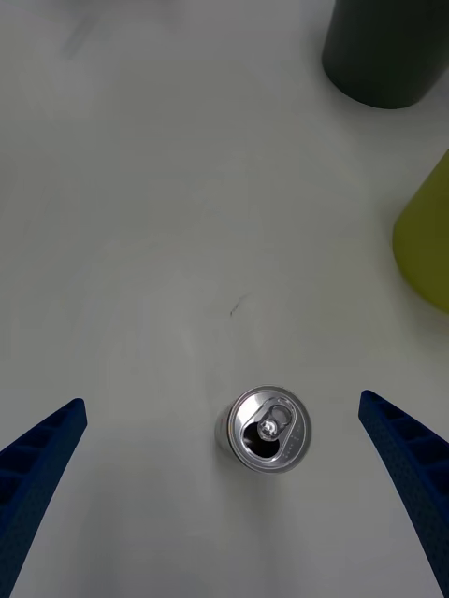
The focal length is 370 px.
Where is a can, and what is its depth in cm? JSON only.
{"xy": [261, 428], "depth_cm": 22.2}
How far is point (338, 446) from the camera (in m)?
0.319
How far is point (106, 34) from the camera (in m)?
0.458
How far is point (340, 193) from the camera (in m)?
0.420
